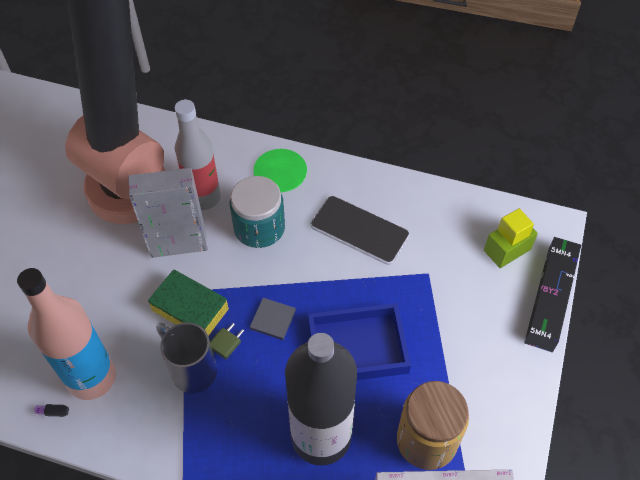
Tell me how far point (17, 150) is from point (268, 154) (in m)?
0.46

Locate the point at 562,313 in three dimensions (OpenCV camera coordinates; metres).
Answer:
(0.376, 0.114, 1.220)

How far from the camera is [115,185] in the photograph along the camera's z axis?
125.5cm

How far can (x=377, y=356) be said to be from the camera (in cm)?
121.8

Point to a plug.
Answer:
(225, 342)

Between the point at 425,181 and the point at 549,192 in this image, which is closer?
the point at 425,181

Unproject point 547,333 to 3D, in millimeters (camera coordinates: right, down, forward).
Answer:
(348, 143, 1202)

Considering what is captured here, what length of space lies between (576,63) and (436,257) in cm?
137.9

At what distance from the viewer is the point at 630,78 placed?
7.844 ft

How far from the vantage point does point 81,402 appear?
3.889ft

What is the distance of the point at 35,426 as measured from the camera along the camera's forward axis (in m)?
1.17

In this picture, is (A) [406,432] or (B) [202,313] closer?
(A) [406,432]

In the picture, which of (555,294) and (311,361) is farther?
(555,294)

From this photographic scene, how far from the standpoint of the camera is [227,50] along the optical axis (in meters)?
2.46

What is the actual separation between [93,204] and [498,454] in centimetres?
77.2

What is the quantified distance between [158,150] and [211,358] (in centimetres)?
36.9

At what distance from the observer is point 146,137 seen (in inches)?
50.29

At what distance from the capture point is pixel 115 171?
124.4 cm

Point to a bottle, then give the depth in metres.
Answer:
[67, 338], 1.031 metres
